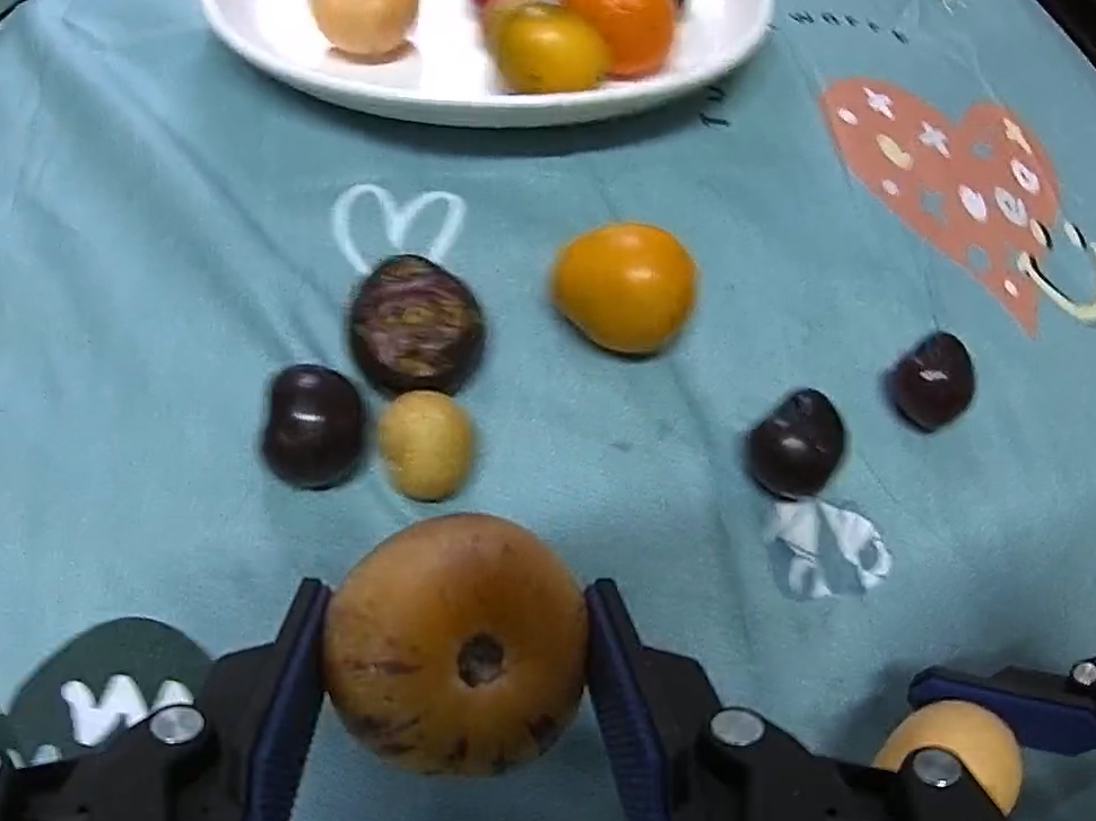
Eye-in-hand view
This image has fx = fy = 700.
After rotating the frame by 180°, which direction from the wrinkled dark purple fruit near (790, 452), left or right, would you look to find the small tan fruit near (426, 431)?
Answer: Right
For a person facing the camera, which one is on their left, the small tan fruit near (426, 431) or the wrinkled dark purple fruit near (790, 452)?
Answer: The wrinkled dark purple fruit
